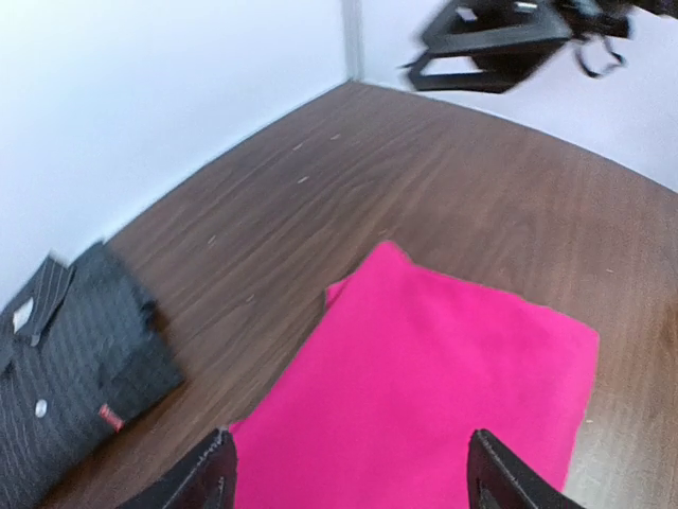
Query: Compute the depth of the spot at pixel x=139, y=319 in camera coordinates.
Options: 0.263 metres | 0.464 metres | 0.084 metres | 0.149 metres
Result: 0.263 metres
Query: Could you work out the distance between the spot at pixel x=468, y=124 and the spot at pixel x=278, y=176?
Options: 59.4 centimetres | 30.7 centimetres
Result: 30.7 centimetres
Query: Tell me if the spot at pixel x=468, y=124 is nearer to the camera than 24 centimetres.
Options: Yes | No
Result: No
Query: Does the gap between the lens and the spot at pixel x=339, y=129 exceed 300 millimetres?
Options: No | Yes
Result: Yes
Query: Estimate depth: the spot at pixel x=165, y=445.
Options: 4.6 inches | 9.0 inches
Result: 9.0 inches
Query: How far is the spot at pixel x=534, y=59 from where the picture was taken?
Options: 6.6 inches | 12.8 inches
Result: 6.6 inches
